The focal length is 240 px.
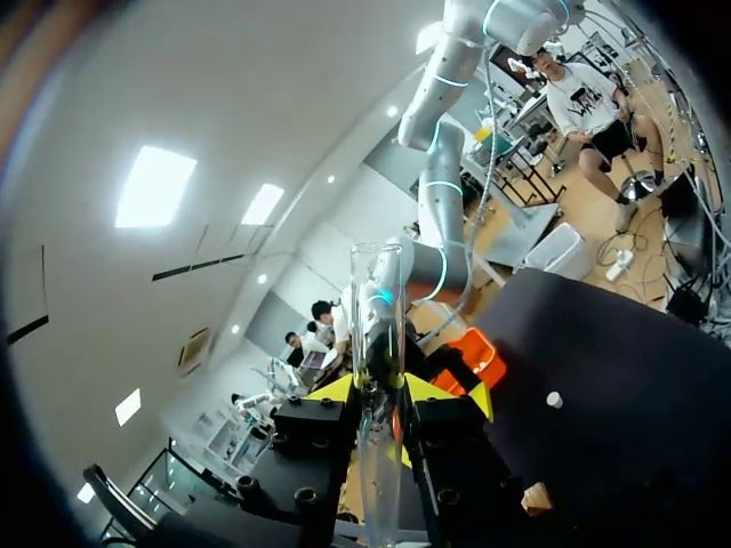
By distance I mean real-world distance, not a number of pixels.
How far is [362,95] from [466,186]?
2.171m

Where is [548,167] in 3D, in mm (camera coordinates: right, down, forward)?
(2439, -1692, 2506)

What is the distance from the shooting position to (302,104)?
1903 mm

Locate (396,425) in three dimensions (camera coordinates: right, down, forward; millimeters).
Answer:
(9, 65, 100)

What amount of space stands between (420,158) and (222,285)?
4.741 meters

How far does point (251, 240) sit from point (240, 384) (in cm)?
343.6

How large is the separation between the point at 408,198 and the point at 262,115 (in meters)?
3.906

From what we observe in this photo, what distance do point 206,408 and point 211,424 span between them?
1.480 ft

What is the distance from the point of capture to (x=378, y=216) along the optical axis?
16.710 feet

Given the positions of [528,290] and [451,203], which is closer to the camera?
[451,203]

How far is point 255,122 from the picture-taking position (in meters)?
1.577

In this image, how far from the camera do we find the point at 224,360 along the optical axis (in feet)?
15.709

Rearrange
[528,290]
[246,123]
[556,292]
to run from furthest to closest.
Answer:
[246,123] → [528,290] → [556,292]

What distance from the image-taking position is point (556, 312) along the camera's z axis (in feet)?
1.296

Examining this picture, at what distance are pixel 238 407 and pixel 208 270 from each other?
170.2 cm

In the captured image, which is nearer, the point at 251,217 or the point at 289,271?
the point at 251,217

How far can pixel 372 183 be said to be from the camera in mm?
4990

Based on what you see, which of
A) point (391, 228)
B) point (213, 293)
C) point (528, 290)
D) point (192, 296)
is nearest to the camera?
point (528, 290)

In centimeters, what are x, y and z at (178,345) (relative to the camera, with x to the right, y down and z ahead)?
(-294.4, 88.2, 262.0)

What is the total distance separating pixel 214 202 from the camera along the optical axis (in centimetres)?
187.5

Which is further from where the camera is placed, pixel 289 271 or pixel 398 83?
pixel 289 271

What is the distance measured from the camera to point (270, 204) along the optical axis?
2.901 m

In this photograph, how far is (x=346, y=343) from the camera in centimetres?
234.1
